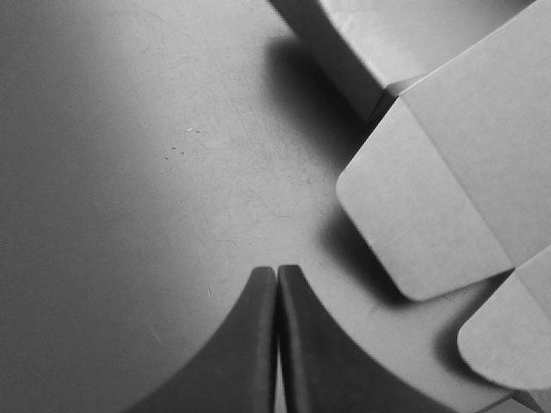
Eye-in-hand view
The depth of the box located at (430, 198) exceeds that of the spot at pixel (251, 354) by 249 mm.
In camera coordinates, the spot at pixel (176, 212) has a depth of 390 mm.
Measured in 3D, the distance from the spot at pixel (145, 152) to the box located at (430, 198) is 261 mm.
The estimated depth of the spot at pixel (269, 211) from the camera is 396 mm.
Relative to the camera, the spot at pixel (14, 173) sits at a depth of 396 mm.
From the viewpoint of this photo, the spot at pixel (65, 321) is 347 mm away.
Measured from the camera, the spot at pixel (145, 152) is 412 mm away.
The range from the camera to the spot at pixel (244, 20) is 485 mm.
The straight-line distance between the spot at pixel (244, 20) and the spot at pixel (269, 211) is 231 mm.
